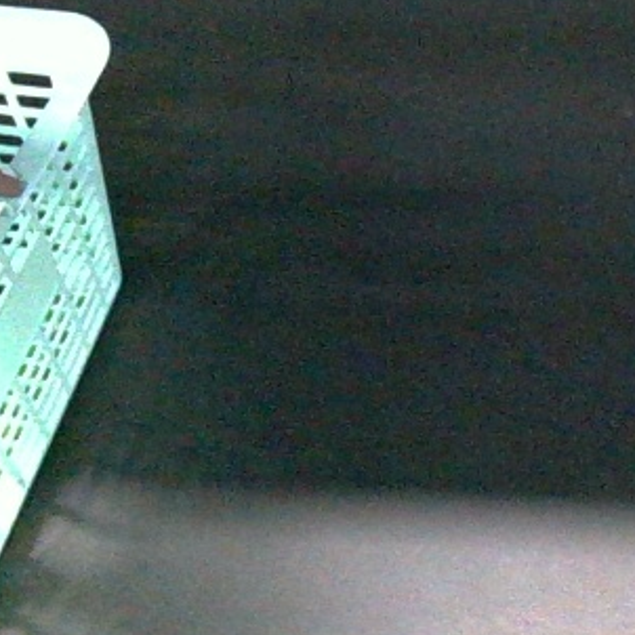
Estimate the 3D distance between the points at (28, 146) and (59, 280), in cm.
8.8
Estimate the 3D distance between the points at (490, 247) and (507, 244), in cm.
1.3
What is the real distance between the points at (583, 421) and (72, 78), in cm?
36.3
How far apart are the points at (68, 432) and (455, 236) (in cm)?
31.2
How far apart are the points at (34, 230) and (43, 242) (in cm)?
1.9
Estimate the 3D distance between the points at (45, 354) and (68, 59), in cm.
16.2
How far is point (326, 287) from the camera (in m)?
0.566
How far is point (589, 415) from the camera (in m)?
0.534
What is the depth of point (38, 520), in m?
0.464
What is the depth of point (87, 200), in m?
0.486
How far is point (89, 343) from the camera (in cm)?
52.5
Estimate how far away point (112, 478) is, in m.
0.486
